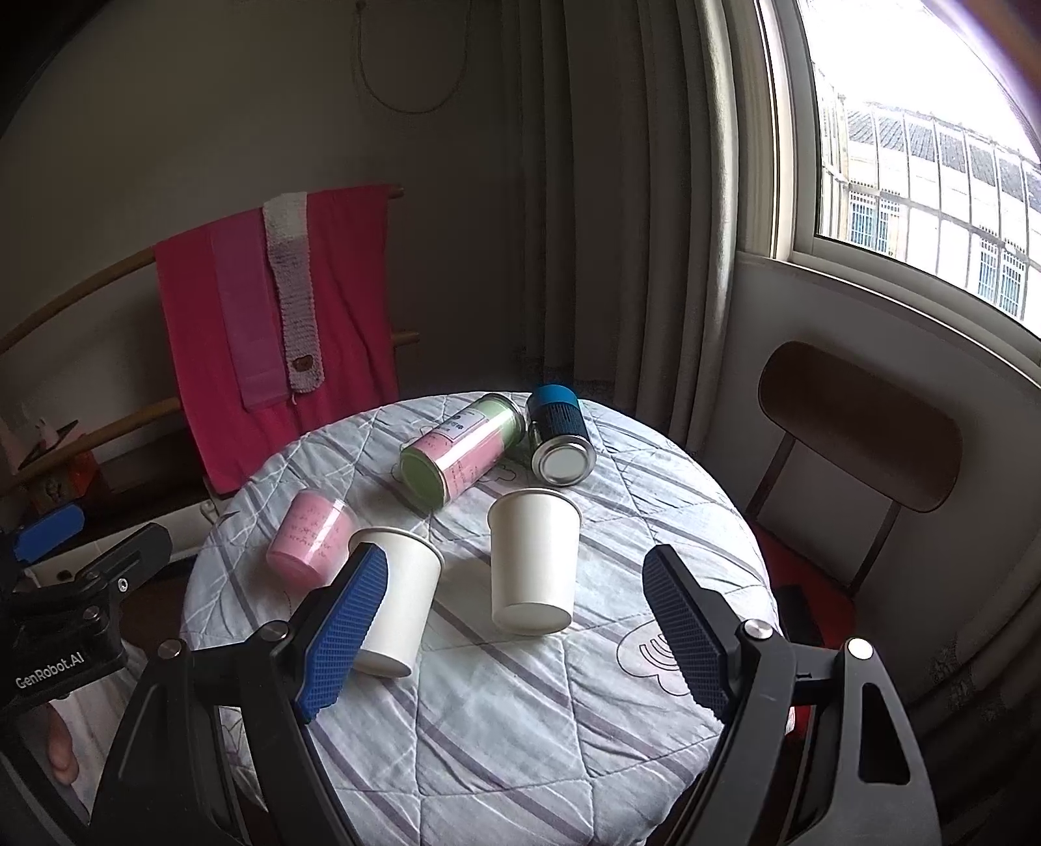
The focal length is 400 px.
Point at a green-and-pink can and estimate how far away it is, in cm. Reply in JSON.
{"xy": [464, 448], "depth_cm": 37.3}
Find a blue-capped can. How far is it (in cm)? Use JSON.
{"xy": [561, 450], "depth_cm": 37.9}
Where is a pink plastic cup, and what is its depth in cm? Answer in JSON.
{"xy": [309, 547], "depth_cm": 27.2}
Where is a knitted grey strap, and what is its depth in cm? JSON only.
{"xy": [283, 213], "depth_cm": 81.5}
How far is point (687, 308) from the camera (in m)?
0.764
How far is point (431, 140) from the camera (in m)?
1.106
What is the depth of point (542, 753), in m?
0.182
